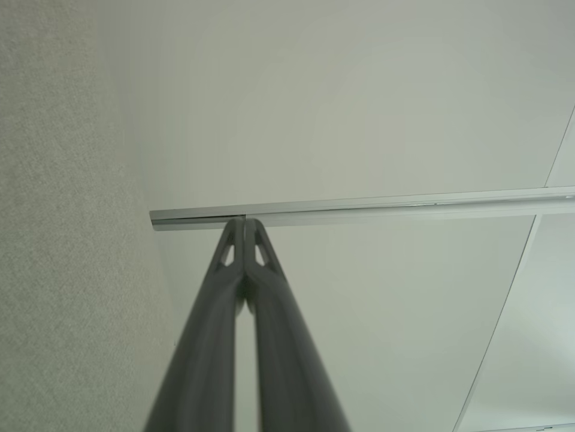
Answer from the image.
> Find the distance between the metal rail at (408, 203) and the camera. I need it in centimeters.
The metal rail at (408, 203) sits about 76.3 cm away.
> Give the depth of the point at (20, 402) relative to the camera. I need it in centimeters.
Estimated at 16.2 cm.
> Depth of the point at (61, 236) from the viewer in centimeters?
Its depth is about 20.6 cm.
